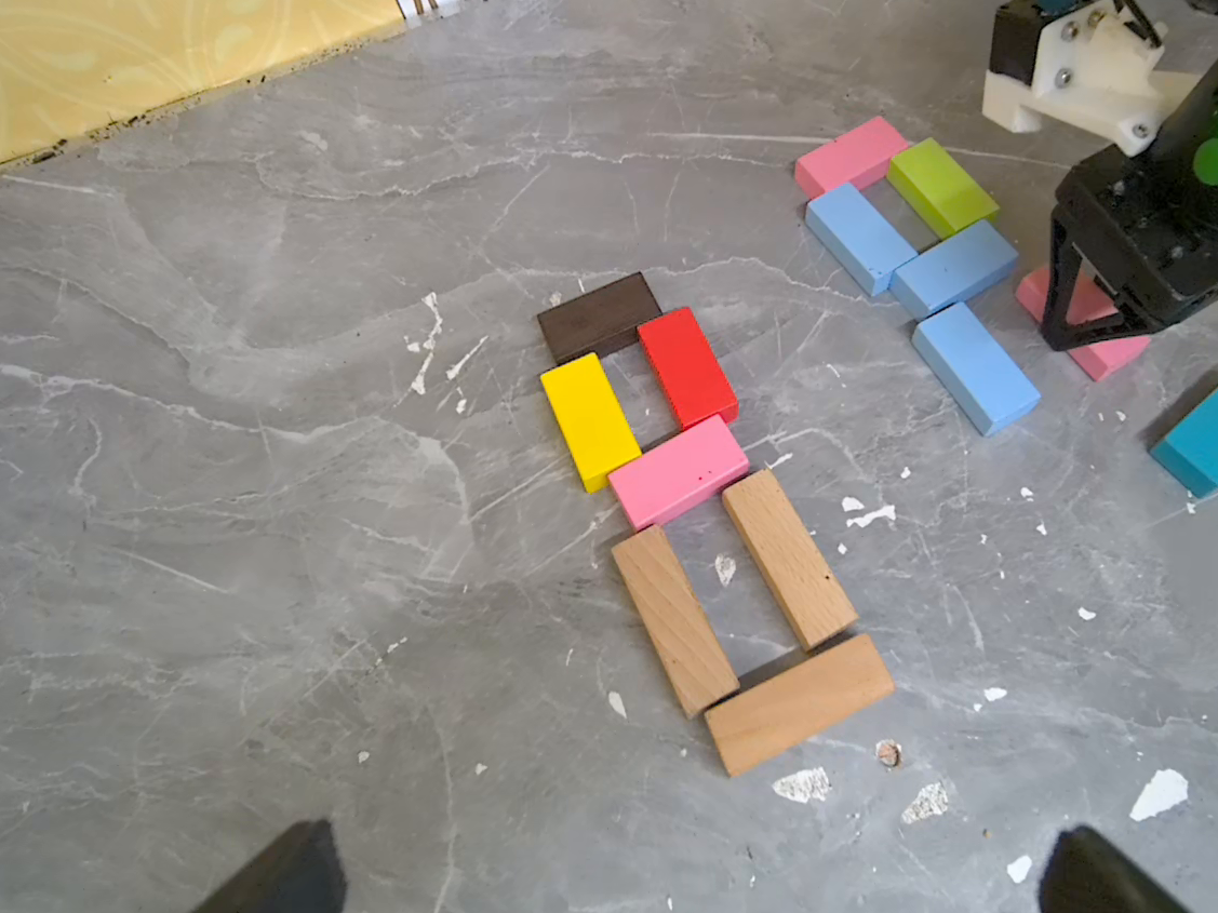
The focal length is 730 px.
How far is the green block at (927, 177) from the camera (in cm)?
40.5
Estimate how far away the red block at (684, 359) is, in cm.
37.2
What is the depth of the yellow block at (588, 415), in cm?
35.9
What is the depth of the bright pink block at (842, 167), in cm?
42.5
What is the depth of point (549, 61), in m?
0.478
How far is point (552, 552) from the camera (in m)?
0.334
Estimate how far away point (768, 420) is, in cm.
35.7
